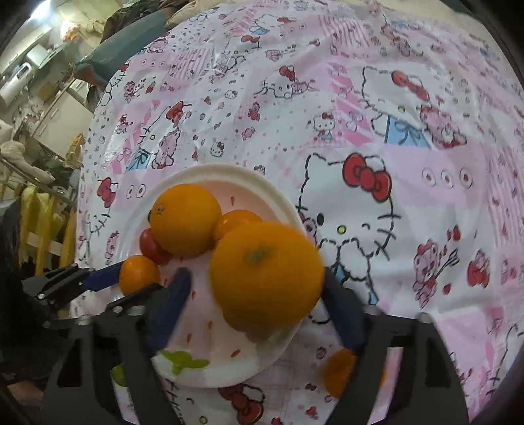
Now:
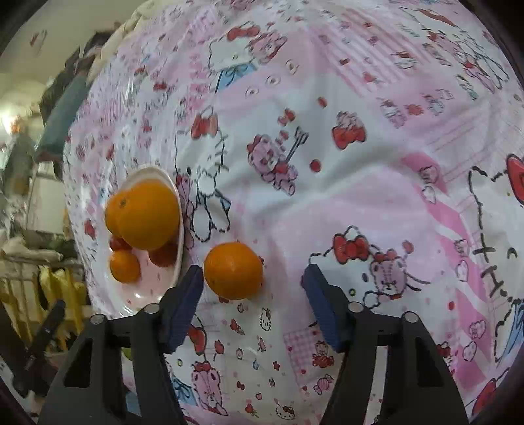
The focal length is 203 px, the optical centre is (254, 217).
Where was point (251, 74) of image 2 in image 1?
[426, 151]
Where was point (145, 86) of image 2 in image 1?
[255, 60]
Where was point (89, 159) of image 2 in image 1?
[137, 102]
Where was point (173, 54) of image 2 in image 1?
[312, 47]
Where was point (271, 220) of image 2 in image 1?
hidden
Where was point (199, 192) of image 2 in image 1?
[339, 263]
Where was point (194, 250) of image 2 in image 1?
[297, 326]
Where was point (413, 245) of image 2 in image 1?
[471, 370]
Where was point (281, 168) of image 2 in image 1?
[430, 283]
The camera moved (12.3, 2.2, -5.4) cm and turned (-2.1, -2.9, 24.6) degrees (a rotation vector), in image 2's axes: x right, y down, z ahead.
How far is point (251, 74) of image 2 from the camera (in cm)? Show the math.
Same point in image 1: (426, 151)
Lens distortion: too large to triangulate
Depth by eye ~ 16.6 cm
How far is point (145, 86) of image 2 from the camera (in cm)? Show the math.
Same point in image 1: (255, 60)
Lens distortion: too large to triangulate
Depth by eye ~ 28.7 cm
